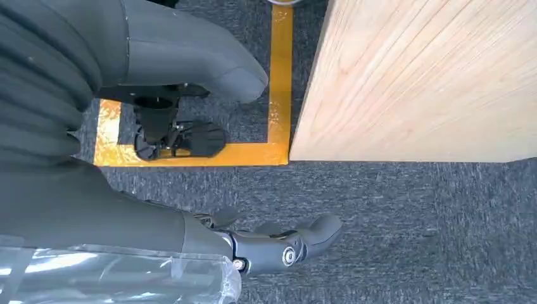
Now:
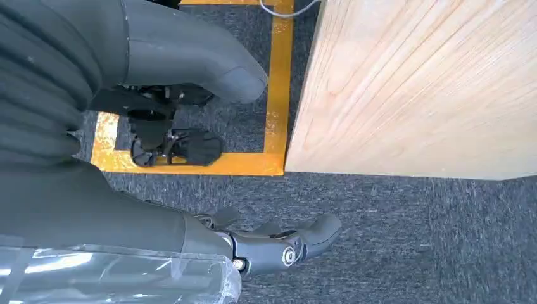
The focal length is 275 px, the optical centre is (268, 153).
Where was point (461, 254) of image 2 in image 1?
[467, 237]
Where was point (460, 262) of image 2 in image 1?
[467, 245]
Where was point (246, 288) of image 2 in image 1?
[255, 277]
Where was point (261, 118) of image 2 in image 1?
[264, 107]
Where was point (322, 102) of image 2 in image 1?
[332, 82]
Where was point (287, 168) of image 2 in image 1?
[291, 157]
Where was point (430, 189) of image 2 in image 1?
[435, 173]
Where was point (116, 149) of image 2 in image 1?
[119, 143]
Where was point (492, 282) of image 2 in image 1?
[500, 264]
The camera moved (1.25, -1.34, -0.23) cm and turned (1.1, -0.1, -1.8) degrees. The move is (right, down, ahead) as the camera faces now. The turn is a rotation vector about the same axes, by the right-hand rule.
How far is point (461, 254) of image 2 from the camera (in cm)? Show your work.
In image 1: (467, 237)
Lens distortion: small
Corrected for the turn = (467, 237) rotated by (-1.1, 0.1, 1.8) degrees = (466, 249)
Parallax in x = 466 − 461 = 5 px, too small to triangulate
Estimated depth ≈ 70.4 cm
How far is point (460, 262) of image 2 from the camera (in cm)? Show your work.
In image 1: (467, 245)
Lens distortion: small
Corrected for the turn = (467, 245) rotated by (-1.1, 0.1, 1.8) degrees = (466, 257)
Parallax in x = 466 − 460 = 6 px, too small to triangulate
Estimated depth ≈ 69.9 cm
